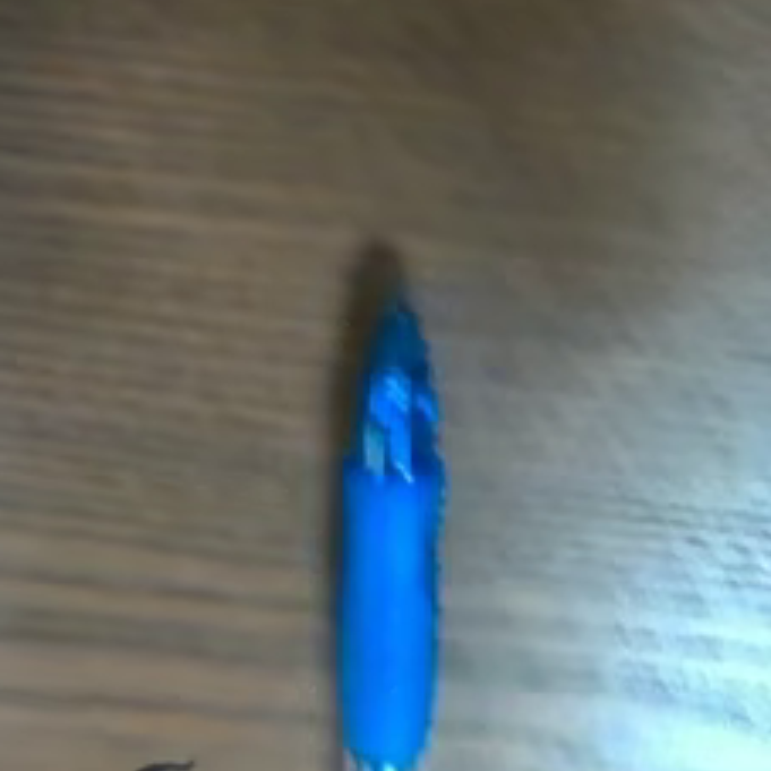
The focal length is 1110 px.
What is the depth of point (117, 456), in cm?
13.0
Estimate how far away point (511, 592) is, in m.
0.139
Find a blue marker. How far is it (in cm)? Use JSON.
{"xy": [395, 470], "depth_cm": 12.1}
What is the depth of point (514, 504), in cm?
13.3
